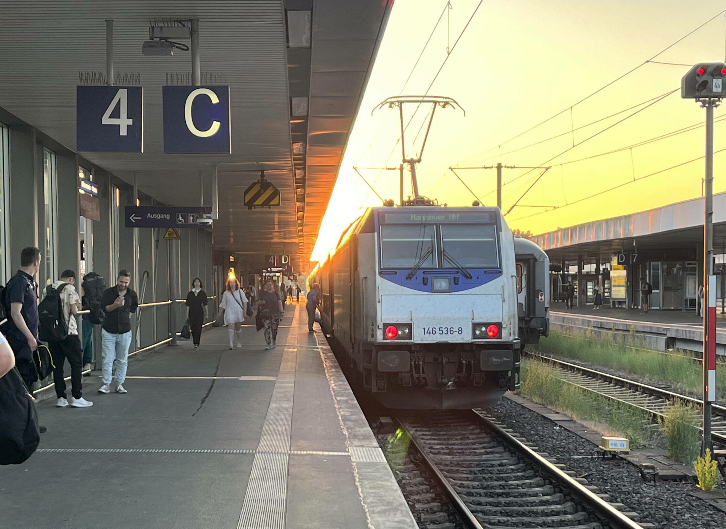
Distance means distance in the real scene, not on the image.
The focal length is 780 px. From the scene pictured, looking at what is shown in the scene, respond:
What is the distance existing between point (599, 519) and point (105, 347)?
6925mm

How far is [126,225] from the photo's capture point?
14.5 metres

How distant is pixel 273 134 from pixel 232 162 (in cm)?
260

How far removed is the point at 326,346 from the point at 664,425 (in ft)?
36.7

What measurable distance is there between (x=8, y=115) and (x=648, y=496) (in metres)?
8.82

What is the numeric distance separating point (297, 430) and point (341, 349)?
9.87m

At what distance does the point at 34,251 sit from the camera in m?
7.29

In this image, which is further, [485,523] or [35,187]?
[35,187]

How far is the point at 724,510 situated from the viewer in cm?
630

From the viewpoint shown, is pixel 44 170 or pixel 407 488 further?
pixel 44 170

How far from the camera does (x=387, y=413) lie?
1123 cm

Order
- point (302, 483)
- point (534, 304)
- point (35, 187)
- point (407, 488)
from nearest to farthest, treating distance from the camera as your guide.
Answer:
point (302, 483), point (407, 488), point (35, 187), point (534, 304)

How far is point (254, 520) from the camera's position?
184 inches

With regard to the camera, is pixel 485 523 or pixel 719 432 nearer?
pixel 485 523

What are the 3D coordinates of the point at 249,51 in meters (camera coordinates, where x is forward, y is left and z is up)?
(7.98, 1.17, 2.18)

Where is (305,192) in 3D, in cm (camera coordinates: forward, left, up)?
(1937, 144, 179)

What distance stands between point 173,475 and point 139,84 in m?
5.07

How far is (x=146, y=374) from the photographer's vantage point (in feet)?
41.9

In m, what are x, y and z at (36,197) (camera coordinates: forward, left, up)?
(10.82, 4.56, 0.94)

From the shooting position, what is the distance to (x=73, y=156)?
12.8m

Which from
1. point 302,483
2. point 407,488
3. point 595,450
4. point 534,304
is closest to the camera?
point 302,483

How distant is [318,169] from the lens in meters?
15.8

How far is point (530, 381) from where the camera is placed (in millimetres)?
13241
